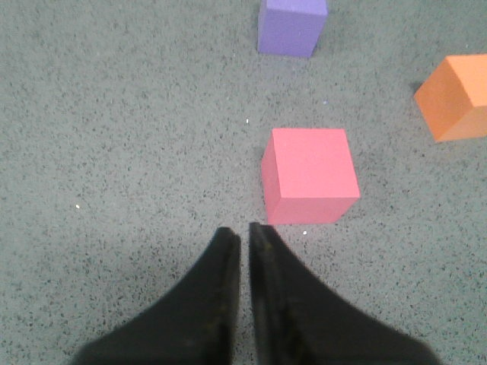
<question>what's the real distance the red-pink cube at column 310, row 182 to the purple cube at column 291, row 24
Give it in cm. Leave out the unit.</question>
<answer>18.7</answer>
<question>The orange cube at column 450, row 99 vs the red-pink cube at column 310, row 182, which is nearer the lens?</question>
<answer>red-pink cube</answer>
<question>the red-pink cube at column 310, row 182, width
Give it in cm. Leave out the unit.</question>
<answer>7.8</answer>
